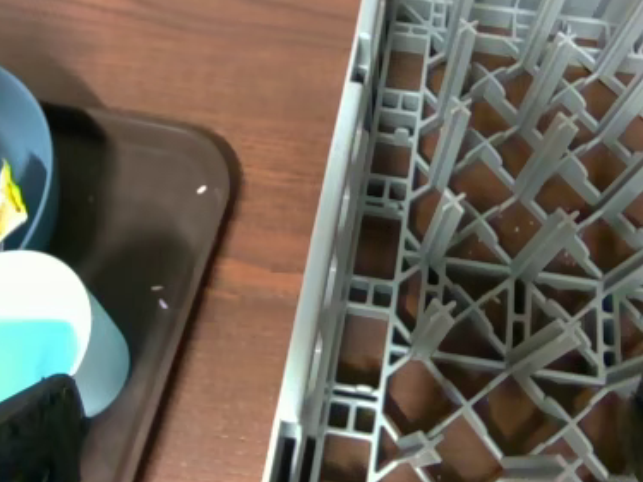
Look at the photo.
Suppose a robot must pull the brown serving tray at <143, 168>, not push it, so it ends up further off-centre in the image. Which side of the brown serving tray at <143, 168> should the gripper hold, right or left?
left
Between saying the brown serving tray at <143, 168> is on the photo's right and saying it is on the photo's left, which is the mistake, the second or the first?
the first
